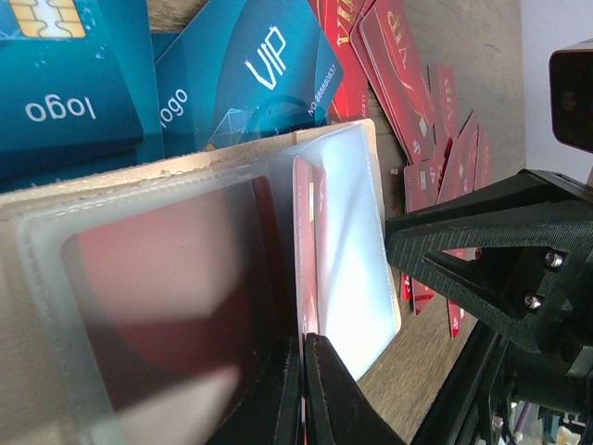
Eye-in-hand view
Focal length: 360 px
Relative to the camera, the surface at [334, 383] sits at a depth of 6.5 cm.
distance from the surface at [381, 286] to the surface at [361, 289] is roughly 1.7 cm
Taking depth into account, the surface at [484, 419] and the surface at [149, 200] are 36.1 cm apart.
From the lens, the surface at [484, 419] is about 32.0 cm away.
The Euclidean distance from the surface at [309, 133] to the surface at [334, 383] measures 8.2 cm.
